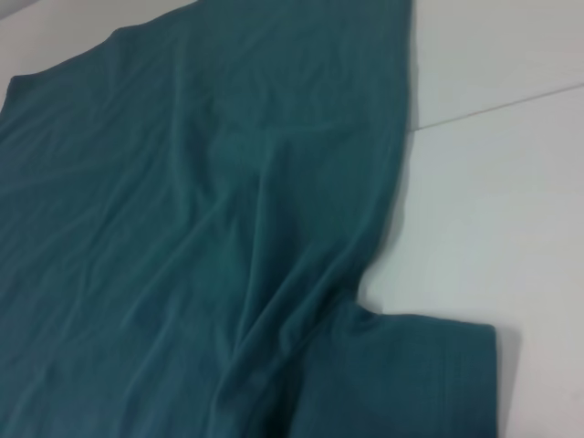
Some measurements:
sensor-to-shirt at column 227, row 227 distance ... 36.7 centimetres
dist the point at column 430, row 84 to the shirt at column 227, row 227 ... 16.4 centimetres
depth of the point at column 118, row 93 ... 58.1 centimetres
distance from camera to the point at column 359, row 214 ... 31.8 centimetres
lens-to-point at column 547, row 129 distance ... 30.1 centimetres
